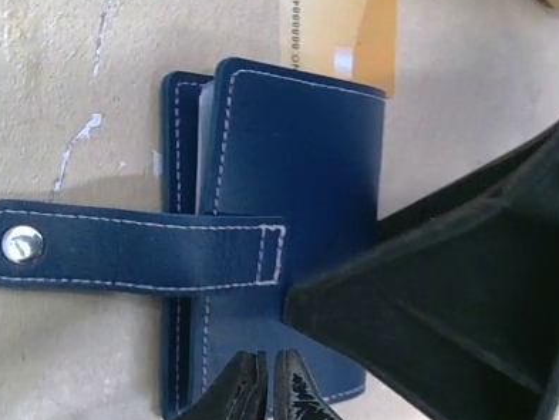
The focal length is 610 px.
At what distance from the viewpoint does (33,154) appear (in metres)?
0.157

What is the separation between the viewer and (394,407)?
24.9 centimetres

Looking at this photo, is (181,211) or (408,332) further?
(181,211)

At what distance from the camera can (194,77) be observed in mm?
179

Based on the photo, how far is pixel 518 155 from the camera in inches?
7.54

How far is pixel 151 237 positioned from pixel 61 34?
0.056 m

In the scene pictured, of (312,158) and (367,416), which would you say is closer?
(312,158)

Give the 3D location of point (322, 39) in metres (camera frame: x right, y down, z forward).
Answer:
(0.015, -0.057, 0.211)

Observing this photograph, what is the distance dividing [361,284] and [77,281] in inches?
2.88

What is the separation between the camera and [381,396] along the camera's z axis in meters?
0.244

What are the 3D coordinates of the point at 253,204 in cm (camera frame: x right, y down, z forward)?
(-0.7, -0.1, 17.1)

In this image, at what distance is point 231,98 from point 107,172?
0.040 m

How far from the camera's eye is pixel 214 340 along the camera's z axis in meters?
0.172

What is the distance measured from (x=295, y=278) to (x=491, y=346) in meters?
0.064

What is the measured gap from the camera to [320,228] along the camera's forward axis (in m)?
0.187

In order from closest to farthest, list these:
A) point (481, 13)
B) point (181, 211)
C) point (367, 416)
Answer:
point (181, 211) → point (367, 416) → point (481, 13)

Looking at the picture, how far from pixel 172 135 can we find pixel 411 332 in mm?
86

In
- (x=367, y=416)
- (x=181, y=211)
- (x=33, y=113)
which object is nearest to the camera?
(x=33, y=113)

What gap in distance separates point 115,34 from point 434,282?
106 millimetres

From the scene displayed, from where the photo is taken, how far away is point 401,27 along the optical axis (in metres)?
0.233

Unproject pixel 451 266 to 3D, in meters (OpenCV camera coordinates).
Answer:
(0.041, 0.014, 0.143)

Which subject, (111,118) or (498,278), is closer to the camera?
(498,278)

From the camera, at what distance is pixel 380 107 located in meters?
0.199
